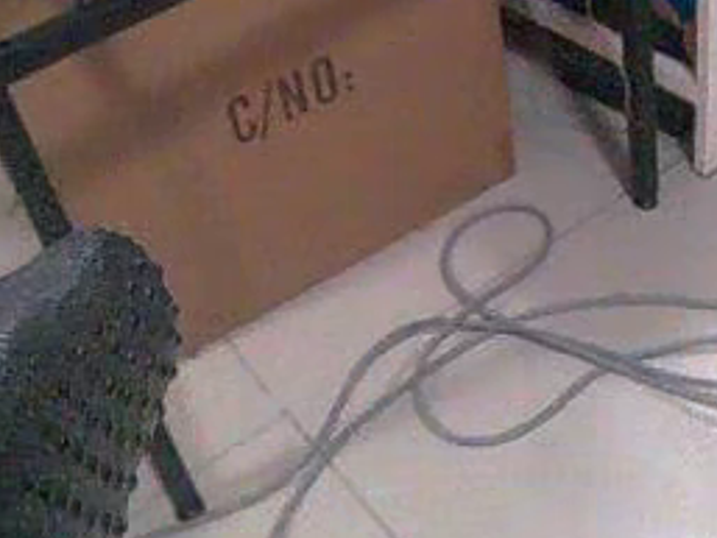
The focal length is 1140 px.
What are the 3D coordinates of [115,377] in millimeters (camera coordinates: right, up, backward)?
(-19, -8, -92)

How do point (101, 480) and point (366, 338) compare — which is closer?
point (101, 480)

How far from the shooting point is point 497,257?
3.889 ft

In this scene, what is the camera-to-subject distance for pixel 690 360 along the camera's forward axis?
3.439 feet

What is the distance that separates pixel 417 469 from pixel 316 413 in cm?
11.9

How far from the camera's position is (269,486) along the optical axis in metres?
1.041

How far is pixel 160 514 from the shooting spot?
104.1 cm

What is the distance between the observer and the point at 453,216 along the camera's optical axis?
123.9cm

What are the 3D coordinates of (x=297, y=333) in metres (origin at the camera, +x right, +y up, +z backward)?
(-0.060, -0.063, -1.163)

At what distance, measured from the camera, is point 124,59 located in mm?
930

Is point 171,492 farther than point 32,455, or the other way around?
point 171,492

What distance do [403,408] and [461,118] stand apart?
0.311m

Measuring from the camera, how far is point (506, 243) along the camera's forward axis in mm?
1196

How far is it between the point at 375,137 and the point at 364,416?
0.273 m

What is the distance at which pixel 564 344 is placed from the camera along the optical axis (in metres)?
1.085

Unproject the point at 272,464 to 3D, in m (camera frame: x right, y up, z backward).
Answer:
(-0.077, -0.176, -1.057)

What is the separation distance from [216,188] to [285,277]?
0.150 metres

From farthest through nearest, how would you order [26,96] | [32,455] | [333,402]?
[333,402], [26,96], [32,455]

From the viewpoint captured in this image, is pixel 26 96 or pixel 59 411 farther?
pixel 26 96

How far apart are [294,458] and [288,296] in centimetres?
19.6

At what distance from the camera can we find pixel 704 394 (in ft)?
3.337

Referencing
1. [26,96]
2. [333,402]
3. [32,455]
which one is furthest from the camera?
[333,402]

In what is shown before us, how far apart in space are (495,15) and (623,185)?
246 millimetres
